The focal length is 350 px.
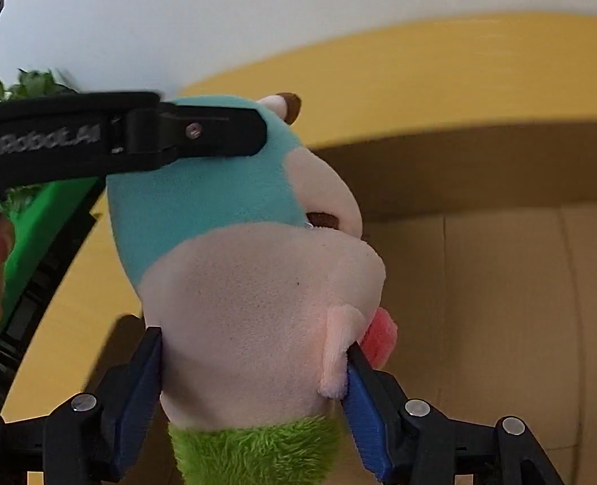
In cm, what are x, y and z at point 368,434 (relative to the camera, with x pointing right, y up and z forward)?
(1.9, -4.9, 7.8)

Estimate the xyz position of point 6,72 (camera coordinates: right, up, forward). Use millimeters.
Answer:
(-933, 573, 733)

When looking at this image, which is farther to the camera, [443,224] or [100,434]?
[443,224]

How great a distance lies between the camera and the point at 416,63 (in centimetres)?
41.3

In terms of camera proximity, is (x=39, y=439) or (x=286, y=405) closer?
(x=39, y=439)

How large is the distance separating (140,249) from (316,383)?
7.3 centimetres

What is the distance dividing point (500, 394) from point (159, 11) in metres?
0.805

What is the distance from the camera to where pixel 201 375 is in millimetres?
99

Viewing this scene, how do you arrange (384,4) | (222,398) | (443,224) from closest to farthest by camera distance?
(222,398) → (443,224) → (384,4)

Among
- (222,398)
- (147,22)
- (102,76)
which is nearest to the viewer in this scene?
(222,398)

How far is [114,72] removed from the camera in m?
0.724

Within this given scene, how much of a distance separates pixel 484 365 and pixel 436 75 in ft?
1.145

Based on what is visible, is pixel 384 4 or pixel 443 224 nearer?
pixel 443 224

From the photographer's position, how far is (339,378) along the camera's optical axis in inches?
3.93

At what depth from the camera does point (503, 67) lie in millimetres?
340

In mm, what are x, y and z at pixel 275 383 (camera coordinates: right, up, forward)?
(-6, -42, 99)

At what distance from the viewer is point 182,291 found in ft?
0.340

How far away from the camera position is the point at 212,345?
0.100 meters

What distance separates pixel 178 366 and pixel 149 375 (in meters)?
0.013

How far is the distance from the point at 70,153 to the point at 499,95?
1.316 ft

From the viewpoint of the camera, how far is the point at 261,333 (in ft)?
0.335

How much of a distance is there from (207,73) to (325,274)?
2.410 feet

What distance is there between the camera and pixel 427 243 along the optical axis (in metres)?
0.245
